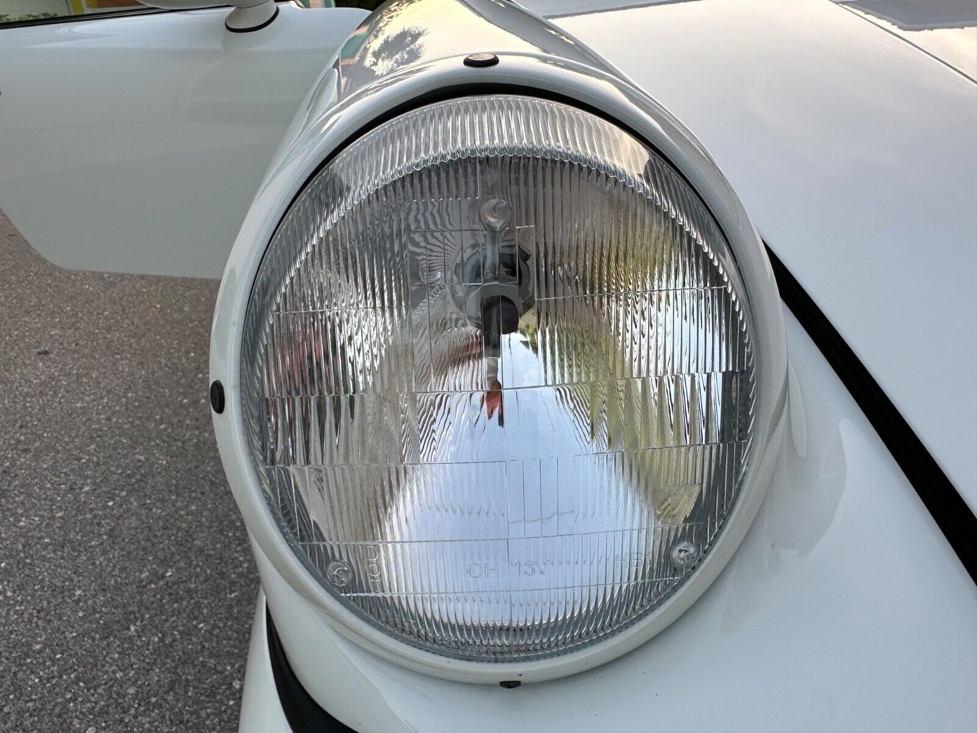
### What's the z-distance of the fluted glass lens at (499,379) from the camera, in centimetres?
about 45.7 centimetres

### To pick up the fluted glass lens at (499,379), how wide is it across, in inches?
about 7.1 inches

